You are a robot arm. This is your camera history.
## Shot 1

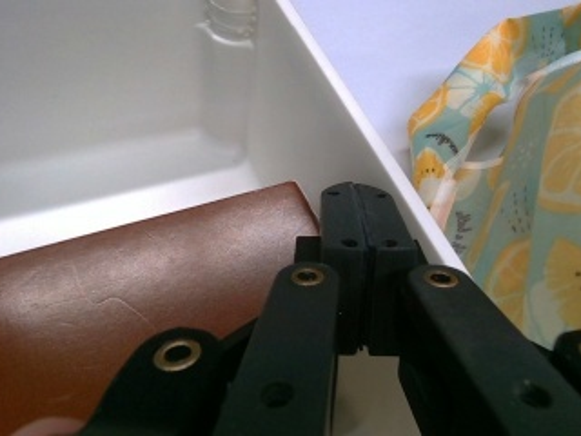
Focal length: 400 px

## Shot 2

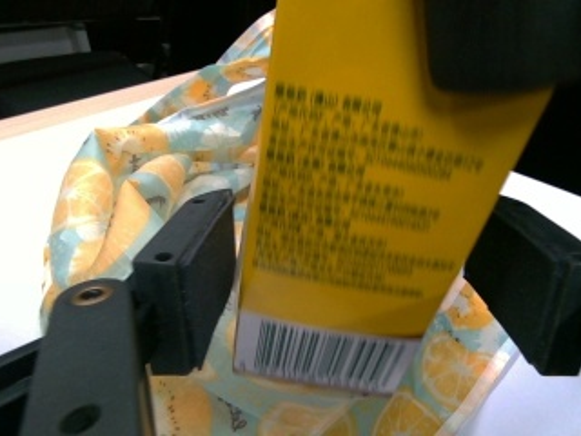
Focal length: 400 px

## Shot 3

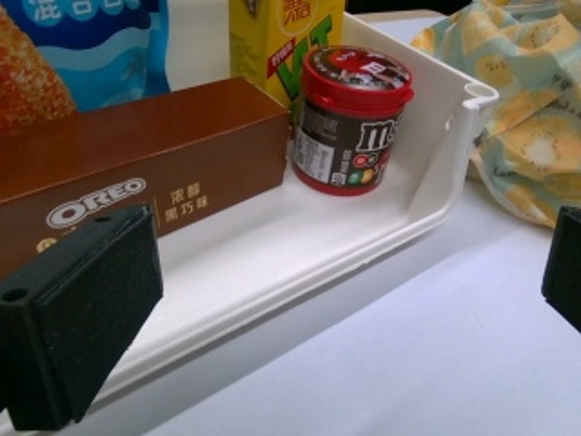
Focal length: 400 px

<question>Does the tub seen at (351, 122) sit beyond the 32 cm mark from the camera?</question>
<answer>No.</answer>
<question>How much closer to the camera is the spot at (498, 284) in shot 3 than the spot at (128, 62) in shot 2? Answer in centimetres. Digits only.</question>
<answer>98.1</answer>
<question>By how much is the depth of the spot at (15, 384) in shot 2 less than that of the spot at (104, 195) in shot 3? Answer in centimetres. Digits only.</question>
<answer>10.3</answer>
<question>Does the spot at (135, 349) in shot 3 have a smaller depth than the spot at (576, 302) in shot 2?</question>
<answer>No.</answer>
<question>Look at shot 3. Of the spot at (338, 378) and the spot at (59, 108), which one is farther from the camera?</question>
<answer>spot at (59, 108)</answer>
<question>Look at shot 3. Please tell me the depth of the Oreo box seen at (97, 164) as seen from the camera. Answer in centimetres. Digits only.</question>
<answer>17.9</answer>
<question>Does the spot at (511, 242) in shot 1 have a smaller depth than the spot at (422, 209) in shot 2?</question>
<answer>No.</answer>
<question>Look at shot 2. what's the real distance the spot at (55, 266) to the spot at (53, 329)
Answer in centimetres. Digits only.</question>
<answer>9.8</answer>
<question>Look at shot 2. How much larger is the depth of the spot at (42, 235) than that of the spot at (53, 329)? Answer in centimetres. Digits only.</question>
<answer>21.9</answer>
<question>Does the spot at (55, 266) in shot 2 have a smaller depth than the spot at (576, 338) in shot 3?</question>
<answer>Yes.</answer>
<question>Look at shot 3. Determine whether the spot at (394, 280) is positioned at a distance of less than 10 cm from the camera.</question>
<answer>No.</answer>
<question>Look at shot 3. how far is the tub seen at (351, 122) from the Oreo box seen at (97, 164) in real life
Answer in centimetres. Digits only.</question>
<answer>12.9</answer>
